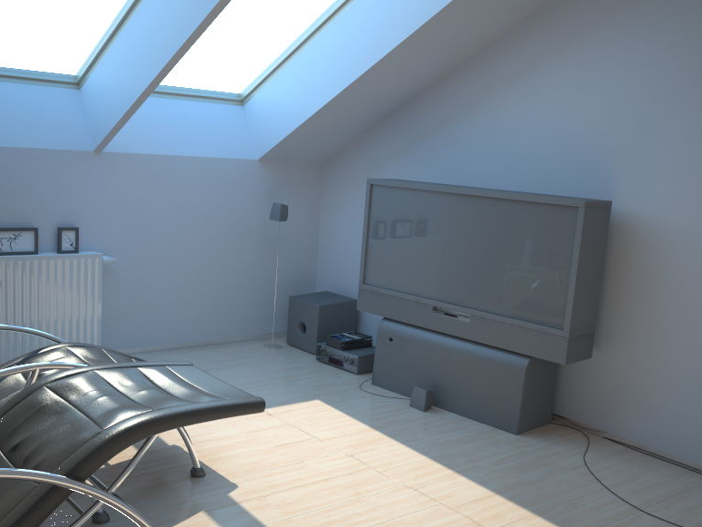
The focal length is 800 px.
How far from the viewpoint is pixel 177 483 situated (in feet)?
12.5

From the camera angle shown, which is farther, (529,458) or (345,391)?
(345,391)

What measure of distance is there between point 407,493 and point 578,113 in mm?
2596

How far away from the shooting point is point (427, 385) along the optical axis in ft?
17.6

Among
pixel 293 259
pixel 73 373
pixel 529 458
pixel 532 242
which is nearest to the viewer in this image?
pixel 73 373

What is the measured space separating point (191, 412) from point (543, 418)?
2956 millimetres

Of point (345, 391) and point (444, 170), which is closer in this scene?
point (345, 391)

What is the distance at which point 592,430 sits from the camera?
16.5 ft

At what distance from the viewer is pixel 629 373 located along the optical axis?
4.83m

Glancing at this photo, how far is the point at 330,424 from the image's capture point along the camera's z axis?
4.83 meters

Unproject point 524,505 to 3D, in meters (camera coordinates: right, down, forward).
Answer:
(0.84, 1.17, 3.89)

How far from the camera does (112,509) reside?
3496 millimetres

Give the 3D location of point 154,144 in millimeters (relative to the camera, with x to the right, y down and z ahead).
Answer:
(-1458, -879, 5945)

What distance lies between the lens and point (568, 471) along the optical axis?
14.4ft

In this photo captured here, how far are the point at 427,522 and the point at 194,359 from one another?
2869 mm

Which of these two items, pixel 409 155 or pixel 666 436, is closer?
pixel 666 436

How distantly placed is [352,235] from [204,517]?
11.6ft

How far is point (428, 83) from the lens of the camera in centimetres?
594

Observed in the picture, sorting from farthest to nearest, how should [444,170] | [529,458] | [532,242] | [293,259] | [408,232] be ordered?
[293,259]
[444,170]
[408,232]
[532,242]
[529,458]

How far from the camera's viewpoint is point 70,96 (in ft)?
18.6

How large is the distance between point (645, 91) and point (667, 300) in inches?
47.4

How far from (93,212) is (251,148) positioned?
144cm

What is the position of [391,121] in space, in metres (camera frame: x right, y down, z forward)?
(0.31, -1.10, 6.30)
